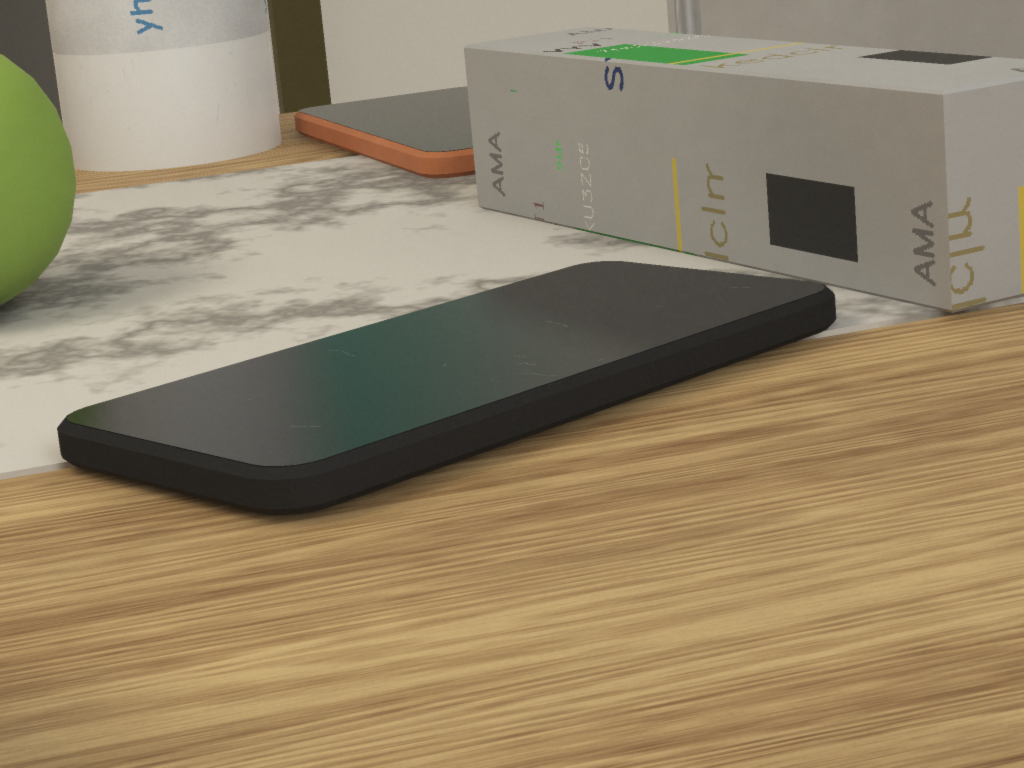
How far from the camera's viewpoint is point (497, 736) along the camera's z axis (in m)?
0.28

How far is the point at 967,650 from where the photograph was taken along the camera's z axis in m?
0.29

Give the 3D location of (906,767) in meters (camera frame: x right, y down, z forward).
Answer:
(0.045, 0.044, 0.259)

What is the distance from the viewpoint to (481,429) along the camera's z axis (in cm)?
39.2

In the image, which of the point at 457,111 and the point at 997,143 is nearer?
the point at 997,143

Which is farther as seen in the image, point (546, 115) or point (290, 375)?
point (546, 115)

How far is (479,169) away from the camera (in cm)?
62.9

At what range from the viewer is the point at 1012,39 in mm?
5064

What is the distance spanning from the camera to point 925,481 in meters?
0.36

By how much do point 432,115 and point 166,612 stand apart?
1.504ft

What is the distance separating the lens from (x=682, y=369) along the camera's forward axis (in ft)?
1.40

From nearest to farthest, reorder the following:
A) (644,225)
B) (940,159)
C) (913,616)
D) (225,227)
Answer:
(913,616)
(940,159)
(644,225)
(225,227)

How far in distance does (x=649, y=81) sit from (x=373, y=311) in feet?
0.30

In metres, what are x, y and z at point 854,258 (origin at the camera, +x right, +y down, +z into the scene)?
(0.074, -0.027, 0.488)

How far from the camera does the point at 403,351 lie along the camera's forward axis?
1.440 ft

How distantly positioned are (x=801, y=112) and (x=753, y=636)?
21.6cm

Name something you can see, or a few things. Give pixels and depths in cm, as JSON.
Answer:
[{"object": "box", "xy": [764, 155], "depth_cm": 51.0}]

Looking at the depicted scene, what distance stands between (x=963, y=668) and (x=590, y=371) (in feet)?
0.46
